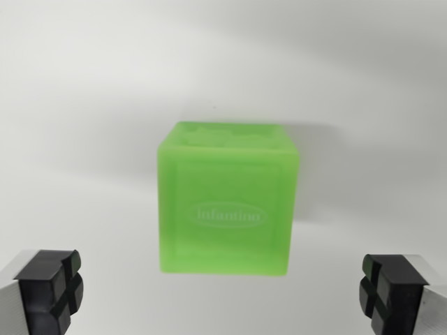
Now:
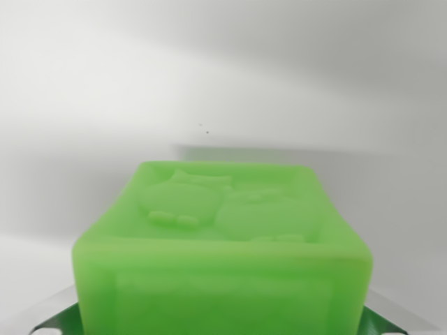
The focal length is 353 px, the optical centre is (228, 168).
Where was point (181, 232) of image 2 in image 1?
[202, 158]
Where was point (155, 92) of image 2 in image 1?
[179, 78]
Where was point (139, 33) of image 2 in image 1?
[168, 37]
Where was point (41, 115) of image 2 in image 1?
[98, 94]
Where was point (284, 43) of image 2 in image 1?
[269, 44]
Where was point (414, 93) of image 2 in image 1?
[360, 78]
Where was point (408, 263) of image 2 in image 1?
[361, 204]
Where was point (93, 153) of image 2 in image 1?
[134, 122]
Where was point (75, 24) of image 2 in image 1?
[124, 30]
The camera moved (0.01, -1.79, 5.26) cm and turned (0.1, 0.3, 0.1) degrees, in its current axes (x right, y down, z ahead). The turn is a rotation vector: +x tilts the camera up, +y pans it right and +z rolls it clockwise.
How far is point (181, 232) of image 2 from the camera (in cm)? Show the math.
Match in image 1: (202, 158)
Lens distortion: small
Corrected for the turn = (202, 158) rotated by (-0.1, -0.3, -0.1) degrees = (200, 159)
Parallax in y = 159 - 232 = -73 px
Pixels from centre = 159 - 168 = -9 px
Depth = (focal length × move down - pixels from centre × move ahead) / parallax = (353 × (-1.79) - (-9) × 5.26) / (-73) = (-631.87 - (-47.34)) / (-73) = -584.53 / (-73) = 8.0 cm
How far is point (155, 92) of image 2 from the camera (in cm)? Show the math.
Match in image 1: (179, 78)
Lens distortion: small
Corrected for the turn = (179, 78) rotated by (-0.1, -0.3, -0.1) degrees = (177, 79)
Parallax in x = 177 - 155 = 22 px
Pixels from centre = 177 - 228 = -51 px
Depth = (focal length × move right - pixels from centre × move ahead) / parallax = (353 × 0.01 - (-51) × 5.26) / 22 = (3.53 - (-268.26)) / 22 = 271.79 / 22 = 12.4 cm
